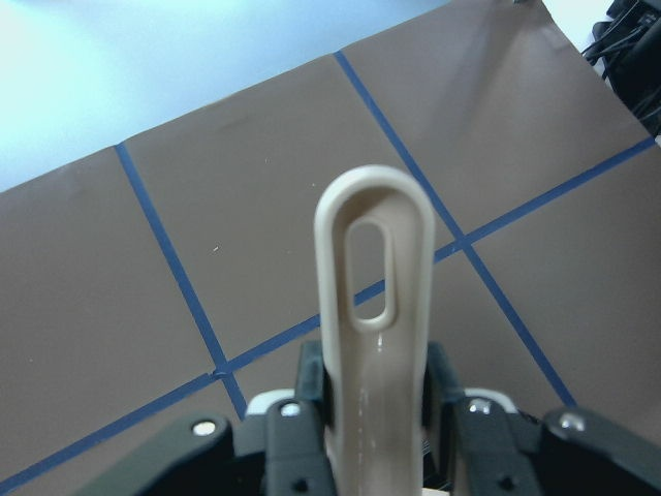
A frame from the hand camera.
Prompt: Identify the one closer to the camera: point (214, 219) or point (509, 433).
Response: point (509, 433)

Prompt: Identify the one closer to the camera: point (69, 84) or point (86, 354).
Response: point (86, 354)

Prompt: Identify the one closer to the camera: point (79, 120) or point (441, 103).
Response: point (441, 103)

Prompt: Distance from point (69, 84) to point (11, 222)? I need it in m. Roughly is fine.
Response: 1.17

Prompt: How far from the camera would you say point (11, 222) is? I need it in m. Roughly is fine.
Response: 0.43

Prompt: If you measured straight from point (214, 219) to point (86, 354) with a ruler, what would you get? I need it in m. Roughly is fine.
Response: 0.15

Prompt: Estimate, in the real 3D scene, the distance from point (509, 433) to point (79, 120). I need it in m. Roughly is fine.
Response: 1.53

